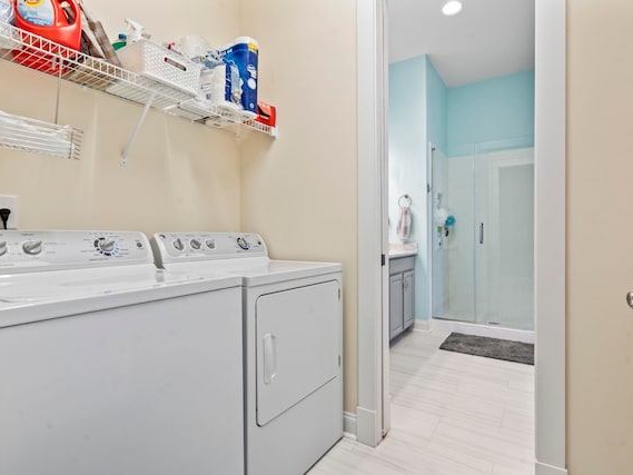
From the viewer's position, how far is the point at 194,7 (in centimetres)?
182

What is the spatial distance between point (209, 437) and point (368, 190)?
3.81 ft

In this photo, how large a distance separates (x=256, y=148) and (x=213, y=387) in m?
1.39

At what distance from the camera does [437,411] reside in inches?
74.3

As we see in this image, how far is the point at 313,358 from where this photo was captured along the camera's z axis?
1.42 m

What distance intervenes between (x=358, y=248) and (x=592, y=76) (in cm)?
110

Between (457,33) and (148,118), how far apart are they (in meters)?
2.82

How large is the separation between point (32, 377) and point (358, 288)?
1234mm

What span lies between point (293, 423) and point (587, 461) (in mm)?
1071

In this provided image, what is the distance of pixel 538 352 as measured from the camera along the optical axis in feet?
4.12

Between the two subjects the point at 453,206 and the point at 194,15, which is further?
the point at 453,206

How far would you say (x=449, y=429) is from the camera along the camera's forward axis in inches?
67.2

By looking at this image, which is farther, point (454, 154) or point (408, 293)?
point (454, 154)

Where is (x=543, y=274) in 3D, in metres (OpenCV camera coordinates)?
(0.85, 0.14, 1.24)

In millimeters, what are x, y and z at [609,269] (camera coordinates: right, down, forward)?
(1018, 112, 1148)

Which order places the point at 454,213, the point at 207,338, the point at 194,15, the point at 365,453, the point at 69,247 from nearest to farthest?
the point at 207,338
the point at 69,247
the point at 365,453
the point at 194,15
the point at 454,213

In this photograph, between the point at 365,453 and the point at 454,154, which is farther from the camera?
the point at 454,154

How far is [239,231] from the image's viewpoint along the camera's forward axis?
2.09m

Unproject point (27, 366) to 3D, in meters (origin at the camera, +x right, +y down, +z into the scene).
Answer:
(-0.57, 0.25, 0.67)

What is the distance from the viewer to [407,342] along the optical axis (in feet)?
10.3

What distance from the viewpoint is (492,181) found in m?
3.67

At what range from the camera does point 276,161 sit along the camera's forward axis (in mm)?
1928

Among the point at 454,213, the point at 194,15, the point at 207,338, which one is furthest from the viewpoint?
the point at 454,213
